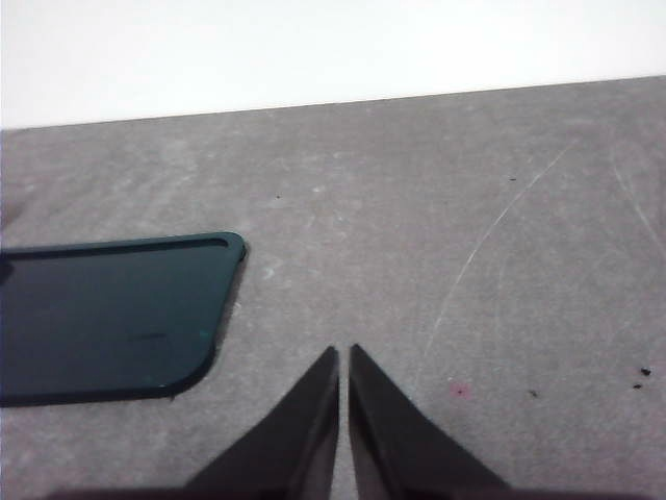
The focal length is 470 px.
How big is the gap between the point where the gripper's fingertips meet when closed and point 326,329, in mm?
177

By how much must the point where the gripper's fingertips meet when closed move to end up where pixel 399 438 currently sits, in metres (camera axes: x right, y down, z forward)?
(0.009, 0.002, -0.045)

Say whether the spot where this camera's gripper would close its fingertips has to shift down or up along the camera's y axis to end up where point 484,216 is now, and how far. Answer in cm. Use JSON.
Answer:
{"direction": "up", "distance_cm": 5.7}

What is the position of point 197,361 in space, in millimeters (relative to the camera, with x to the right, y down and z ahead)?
(-85, 67, 277)

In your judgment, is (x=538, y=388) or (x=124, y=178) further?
(x=124, y=178)

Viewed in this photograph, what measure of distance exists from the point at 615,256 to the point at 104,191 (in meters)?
0.484

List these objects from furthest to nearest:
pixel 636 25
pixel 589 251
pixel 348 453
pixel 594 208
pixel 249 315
pixel 636 25, pixel 594 208, pixel 589 251, pixel 249 315, pixel 348 453

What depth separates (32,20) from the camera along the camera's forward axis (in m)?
0.635

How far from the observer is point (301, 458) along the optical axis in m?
0.073

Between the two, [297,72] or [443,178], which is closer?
[443,178]

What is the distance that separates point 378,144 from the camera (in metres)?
0.550

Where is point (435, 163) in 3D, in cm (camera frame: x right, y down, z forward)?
(9.9, -9.0, 49.2)

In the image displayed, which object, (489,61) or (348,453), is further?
(489,61)

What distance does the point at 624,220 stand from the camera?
373 mm

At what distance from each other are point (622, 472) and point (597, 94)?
560 millimetres

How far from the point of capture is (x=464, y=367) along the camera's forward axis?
264mm

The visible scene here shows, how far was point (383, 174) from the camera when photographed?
481 mm

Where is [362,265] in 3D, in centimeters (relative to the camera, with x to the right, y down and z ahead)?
(1.6, 1.2, 35.3)

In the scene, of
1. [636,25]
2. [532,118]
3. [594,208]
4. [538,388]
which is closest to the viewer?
[538,388]

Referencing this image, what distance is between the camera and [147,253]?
1.262ft

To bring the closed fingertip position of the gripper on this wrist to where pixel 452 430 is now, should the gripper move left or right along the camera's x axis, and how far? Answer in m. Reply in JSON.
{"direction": "right", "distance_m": 0.053}

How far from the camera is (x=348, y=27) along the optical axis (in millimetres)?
635

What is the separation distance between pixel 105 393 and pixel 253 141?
39.5 centimetres

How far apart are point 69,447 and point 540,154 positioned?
0.469 m

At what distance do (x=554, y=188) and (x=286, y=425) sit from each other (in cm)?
40.6

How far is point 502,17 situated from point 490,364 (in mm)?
536

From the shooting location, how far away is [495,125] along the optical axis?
0.566 metres
